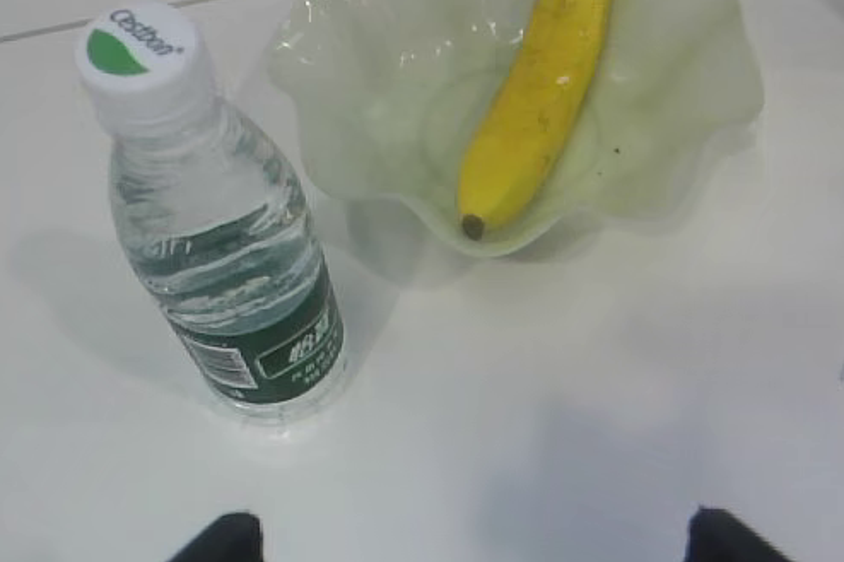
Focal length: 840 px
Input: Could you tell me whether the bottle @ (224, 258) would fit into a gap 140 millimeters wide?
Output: Yep.
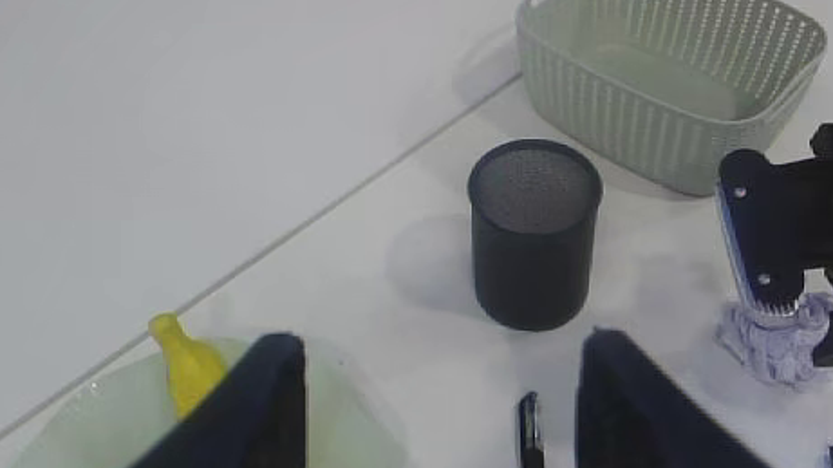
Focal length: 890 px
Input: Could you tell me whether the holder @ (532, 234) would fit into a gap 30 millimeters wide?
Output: Nope.
